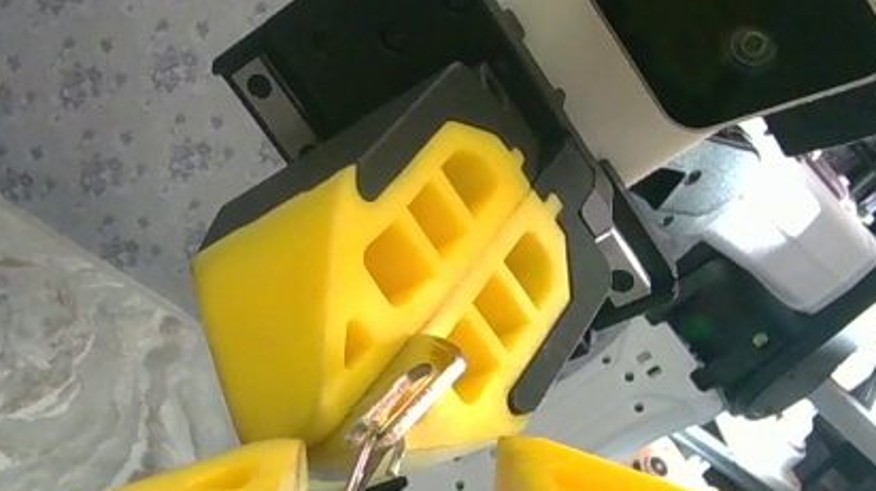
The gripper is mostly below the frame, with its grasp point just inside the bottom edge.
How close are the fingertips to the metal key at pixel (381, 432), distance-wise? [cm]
1.8 centimeters
